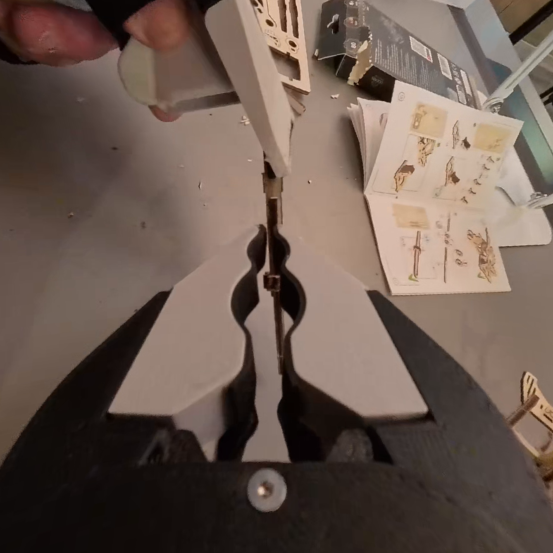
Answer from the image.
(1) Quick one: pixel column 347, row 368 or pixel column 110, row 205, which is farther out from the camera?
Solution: pixel column 110, row 205
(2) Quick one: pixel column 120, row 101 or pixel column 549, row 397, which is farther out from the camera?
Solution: pixel column 549, row 397
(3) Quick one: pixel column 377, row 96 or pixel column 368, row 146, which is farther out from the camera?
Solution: pixel column 377, row 96
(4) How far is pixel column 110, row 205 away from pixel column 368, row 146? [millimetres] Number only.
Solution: 208
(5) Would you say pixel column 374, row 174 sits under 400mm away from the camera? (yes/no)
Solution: yes
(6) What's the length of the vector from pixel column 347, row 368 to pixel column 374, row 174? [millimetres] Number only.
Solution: 235
